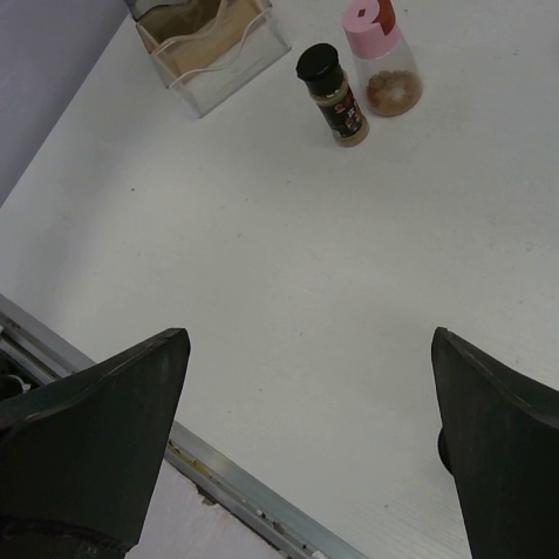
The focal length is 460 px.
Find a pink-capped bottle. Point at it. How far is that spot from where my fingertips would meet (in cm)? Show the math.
Where the fingertips would meet: pixel (309, 339), depth: about 14.9 cm
Pink-capped bottle: pixel (387, 67), depth: about 44.1 cm
Forward = object depth - fingertip depth = 44.1 - 14.9 = 29.2 cm
Right of the fingertips: about 6.3 cm
Down from the fingertips: about -23.0 cm
Straight-line distance = sqrt(forward^2 + right^2 + down^2) = sqrt(29.2^2 + 6.3^2 + (-23.0)^2) = 37.7 cm
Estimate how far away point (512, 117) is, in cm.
44.0
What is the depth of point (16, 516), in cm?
6.9
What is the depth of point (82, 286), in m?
0.580
